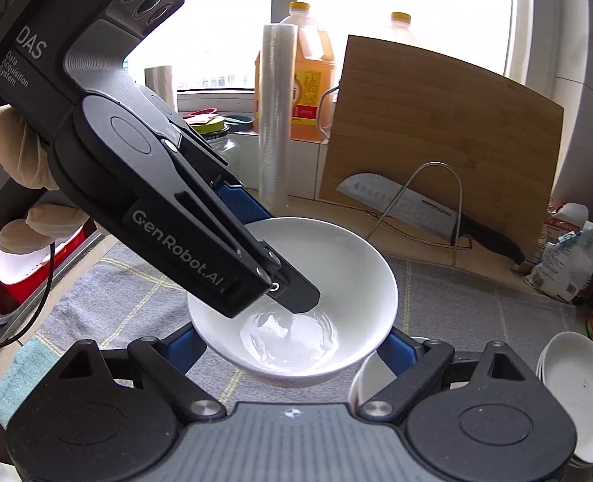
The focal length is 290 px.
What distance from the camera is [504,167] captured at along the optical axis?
327 millimetres

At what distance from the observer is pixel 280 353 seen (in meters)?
0.139

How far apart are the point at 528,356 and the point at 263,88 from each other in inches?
19.65

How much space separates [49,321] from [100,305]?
0.257ft

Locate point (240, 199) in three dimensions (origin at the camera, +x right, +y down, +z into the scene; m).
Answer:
(-0.034, -0.025, 0.173)

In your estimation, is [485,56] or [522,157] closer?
[522,157]

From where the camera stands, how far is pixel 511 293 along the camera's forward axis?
349 millimetres

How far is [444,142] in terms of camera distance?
0.344 metres

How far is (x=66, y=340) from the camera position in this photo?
0.245 metres

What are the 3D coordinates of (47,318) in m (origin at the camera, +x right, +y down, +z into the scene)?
(-0.314, 0.093, 0.258)

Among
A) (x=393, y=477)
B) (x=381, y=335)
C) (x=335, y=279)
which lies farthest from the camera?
(x=335, y=279)

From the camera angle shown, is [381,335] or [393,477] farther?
[381,335]

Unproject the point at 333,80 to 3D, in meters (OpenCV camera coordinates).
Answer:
(0.060, -0.261, 0.420)

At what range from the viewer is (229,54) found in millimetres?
550

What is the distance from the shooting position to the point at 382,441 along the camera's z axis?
4.3 cm

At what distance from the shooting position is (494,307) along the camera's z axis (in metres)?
0.329

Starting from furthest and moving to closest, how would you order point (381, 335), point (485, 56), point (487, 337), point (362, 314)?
point (485, 56) → point (487, 337) → point (362, 314) → point (381, 335)

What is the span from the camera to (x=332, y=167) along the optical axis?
1.304ft

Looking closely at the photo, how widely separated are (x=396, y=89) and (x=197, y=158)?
1.040 feet

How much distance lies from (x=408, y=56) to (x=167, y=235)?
40.5cm

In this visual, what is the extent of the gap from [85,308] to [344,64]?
18.42 inches

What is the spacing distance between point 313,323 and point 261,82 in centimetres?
33.6
